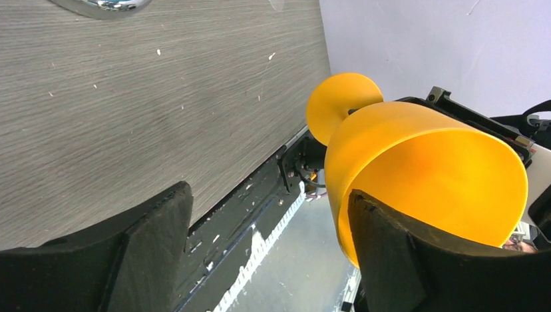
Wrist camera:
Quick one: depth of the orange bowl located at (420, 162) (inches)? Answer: Its depth is about 6.4 in.
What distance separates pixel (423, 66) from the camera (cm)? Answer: It's about 68.6 cm away.
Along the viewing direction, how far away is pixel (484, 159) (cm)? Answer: It's 13.1 cm away.
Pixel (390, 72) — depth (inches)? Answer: 28.6 in or so.
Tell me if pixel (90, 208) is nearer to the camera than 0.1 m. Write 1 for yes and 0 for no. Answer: 0
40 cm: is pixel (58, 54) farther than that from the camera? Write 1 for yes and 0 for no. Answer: 0
